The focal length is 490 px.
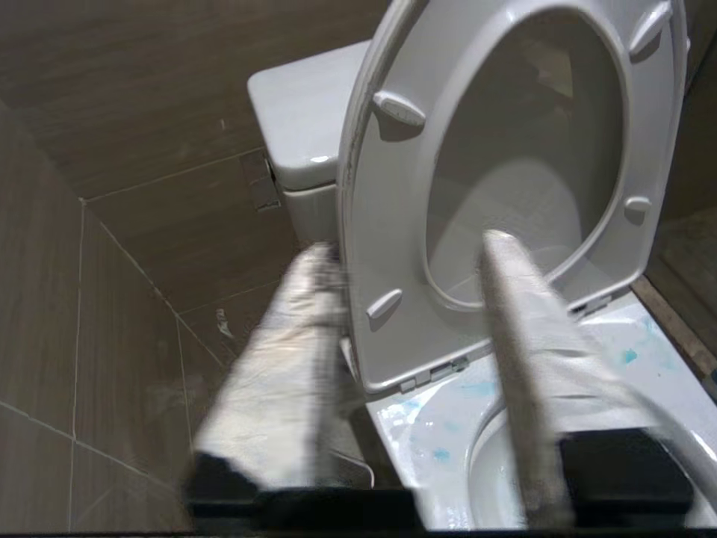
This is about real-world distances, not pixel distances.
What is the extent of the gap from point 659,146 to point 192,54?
53.7 cm

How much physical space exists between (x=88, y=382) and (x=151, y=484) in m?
0.162

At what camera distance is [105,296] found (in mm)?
659

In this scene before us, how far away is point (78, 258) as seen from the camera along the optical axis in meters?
0.614

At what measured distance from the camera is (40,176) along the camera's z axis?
1.927ft

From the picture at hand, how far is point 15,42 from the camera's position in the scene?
51.4 centimetres

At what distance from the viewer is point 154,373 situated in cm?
73.1

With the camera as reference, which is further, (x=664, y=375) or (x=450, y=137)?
(x=664, y=375)

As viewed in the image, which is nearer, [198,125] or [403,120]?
[403,120]

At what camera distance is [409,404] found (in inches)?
24.51

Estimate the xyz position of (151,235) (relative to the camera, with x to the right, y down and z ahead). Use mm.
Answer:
(-325, -53, 767)

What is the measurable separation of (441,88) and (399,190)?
9.2 cm

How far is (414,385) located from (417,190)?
293mm

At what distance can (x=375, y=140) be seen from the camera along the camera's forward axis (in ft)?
1.296

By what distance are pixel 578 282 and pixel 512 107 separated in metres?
0.259

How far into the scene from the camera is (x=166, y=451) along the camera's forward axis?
67.7cm

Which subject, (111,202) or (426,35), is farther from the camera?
(111,202)

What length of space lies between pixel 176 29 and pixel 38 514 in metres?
0.506

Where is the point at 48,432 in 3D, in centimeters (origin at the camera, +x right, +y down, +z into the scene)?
(-28.4, 14.9, 44.0)

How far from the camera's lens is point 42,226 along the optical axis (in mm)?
554

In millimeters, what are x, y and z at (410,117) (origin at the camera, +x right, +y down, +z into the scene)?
(41, -120, 386)
